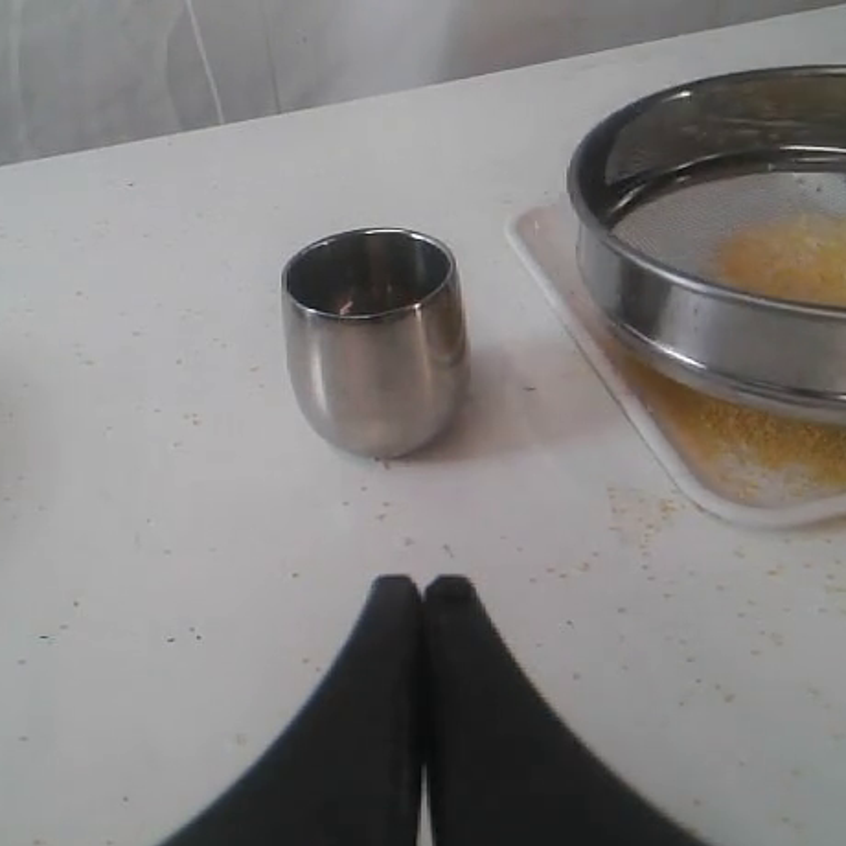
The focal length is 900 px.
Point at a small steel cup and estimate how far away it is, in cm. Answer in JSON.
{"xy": [377, 348], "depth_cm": 32.3}
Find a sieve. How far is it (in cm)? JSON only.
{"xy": [712, 157], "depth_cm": 47.3}
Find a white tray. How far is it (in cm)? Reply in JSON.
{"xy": [756, 497], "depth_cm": 33.5}
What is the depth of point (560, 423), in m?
0.38
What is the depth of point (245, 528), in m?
0.35
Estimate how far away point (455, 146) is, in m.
0.63
